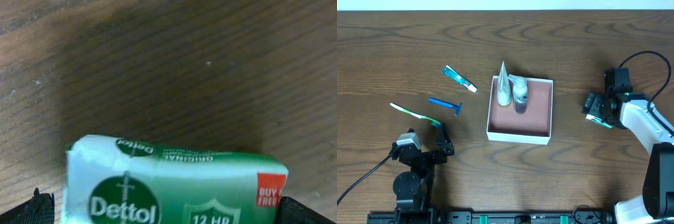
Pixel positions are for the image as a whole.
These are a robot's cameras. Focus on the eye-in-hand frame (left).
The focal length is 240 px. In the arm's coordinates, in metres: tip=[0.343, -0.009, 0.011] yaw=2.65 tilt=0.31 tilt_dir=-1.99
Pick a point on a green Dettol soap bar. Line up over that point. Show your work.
Green Dettol soap bar: at (173, 202)
Where the gripper would land: (163, 215)
Gap right in the picture ~ 0.003 m
Gap up in the picture ~ 0.009 m
Picture right, in the arm's axes = (cos(yaw), sin(yaw)) = (cos(2.65), sin(2.65)) = (-0.882, 0.472)
Picture up, in the arm's axes = (-sin(yaw), cos(yaw)) = (-0.472, -0.882)
Move = gap right * picture right + gap up * picture up = 0.003 * (-0.882, 0.472) + 0.009 * (-0.472, -0.882) = (-0.007, -0.007) m
New position = tip + move = (0.343, -0.009) + (-0.007, -0.007) = (0.336, -0.016) m
Length of the move = sqrt((-0.007)**2 + (-0.007)**2) = 0.010 m
Already lined up (within 0.02 m)? 0.010 < 0.02, so yes
